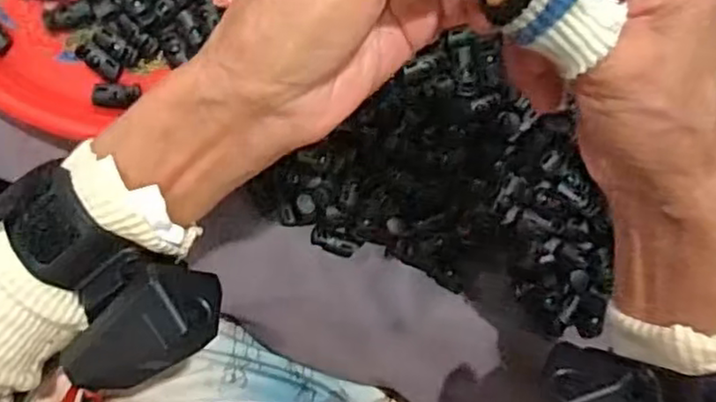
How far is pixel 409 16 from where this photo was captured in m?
0.26

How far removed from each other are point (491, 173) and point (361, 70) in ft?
0.61

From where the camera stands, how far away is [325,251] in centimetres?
41.3

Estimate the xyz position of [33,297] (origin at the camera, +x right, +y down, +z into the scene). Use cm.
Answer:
(-13.0, 3.9, 26.4)

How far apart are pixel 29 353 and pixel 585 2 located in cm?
25.6

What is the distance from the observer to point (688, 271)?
0.885ft

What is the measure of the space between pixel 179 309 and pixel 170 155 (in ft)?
0.18

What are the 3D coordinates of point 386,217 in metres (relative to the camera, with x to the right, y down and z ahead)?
(0.015, 0.010, 0.401)

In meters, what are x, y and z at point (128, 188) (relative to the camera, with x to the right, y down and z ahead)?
(-0.086, -0.004, 0.249)

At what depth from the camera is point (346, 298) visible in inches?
15.83

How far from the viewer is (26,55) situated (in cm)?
38.5

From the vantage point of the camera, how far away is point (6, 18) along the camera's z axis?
15.33 inches

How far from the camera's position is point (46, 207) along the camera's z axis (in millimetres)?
249

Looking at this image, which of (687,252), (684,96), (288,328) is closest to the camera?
(684,96)

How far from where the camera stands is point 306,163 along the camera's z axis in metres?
0.39

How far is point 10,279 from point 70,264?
2.6cm

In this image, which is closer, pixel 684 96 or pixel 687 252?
pixel 684 96

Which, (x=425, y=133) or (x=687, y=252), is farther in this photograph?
(x=425, y=133)

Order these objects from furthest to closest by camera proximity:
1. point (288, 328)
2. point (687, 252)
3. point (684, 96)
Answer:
point (288, 328) → point (687, 252) → point (684, 96)

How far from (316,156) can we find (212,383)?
0.465ft

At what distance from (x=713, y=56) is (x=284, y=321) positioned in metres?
0.25

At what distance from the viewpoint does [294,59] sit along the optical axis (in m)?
0.22
